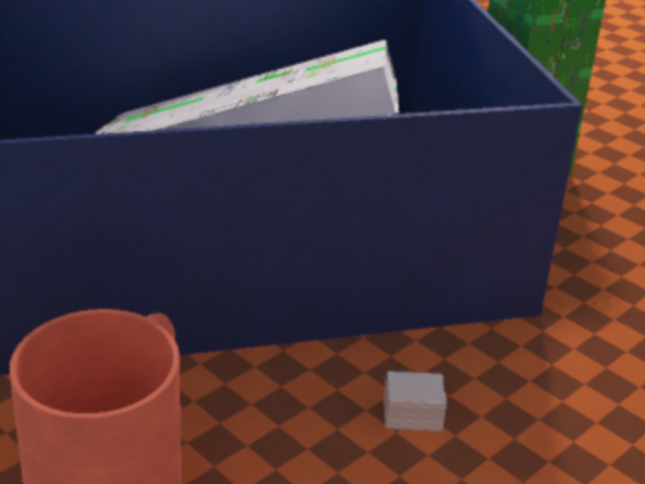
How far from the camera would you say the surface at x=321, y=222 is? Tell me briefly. Depth: 681 mm.
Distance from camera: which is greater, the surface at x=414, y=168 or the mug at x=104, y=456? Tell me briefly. The surface at x=414, y=168, by depth.
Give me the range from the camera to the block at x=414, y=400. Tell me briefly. About 653 mm from the camera.
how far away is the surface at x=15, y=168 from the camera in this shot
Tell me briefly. Roughly 607 mm.
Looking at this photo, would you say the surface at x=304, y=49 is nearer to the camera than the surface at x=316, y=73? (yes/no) no
